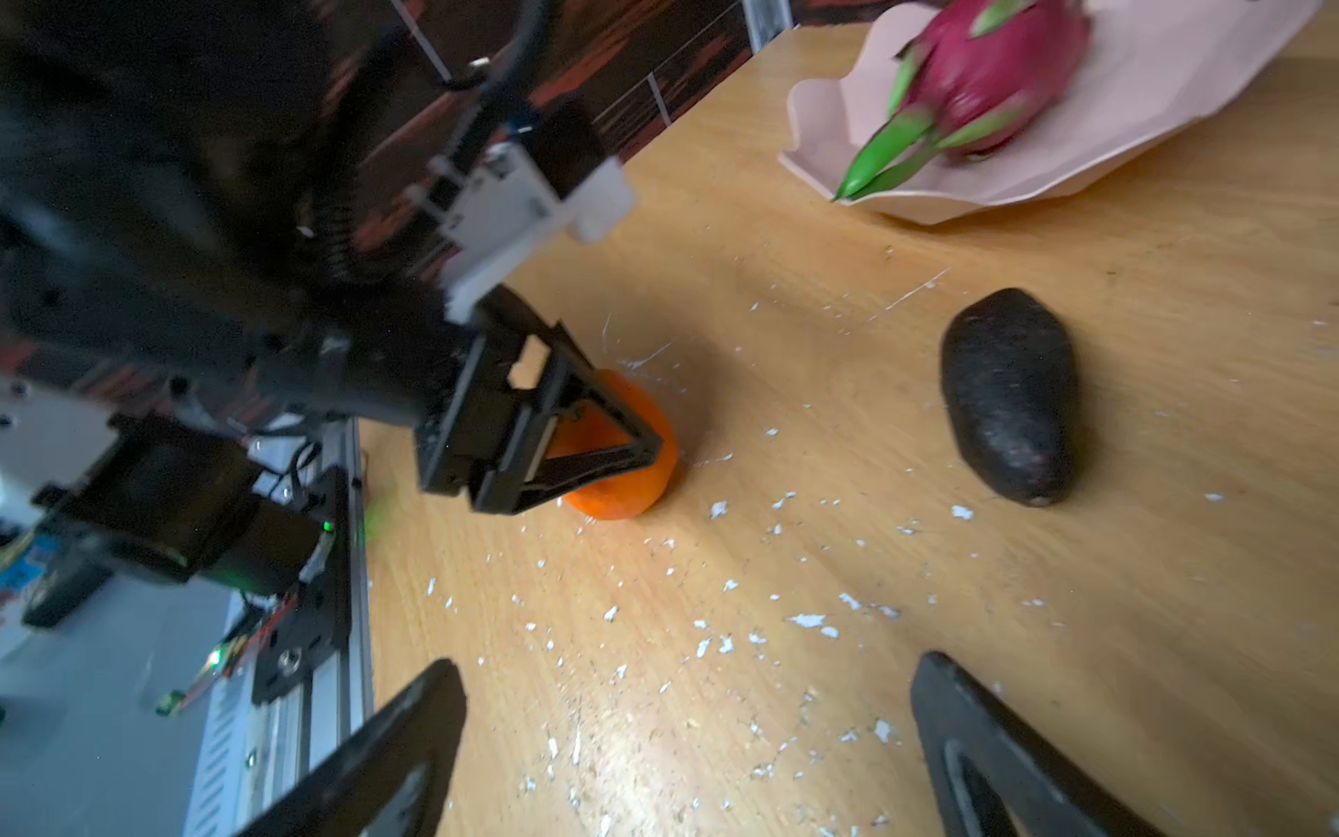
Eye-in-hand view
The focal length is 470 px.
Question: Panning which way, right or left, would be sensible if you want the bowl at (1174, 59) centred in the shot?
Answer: right

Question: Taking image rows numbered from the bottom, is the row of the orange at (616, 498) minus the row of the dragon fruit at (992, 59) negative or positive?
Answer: negative

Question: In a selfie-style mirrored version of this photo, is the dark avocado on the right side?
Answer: no

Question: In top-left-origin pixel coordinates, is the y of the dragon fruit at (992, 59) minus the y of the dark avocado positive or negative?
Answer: negative

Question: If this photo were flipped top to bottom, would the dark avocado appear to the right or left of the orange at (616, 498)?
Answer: right

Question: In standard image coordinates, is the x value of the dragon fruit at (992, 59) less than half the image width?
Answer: no

